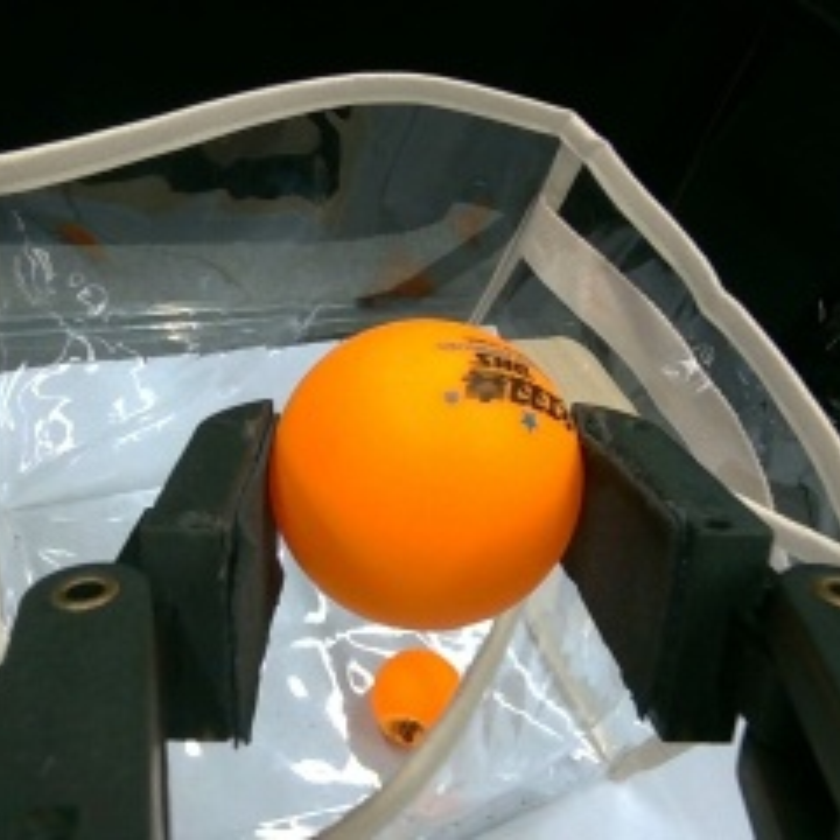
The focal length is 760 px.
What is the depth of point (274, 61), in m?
1.01
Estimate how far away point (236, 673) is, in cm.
7.3
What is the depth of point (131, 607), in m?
0.07
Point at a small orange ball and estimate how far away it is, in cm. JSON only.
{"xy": [414, 687], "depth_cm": 31.6}
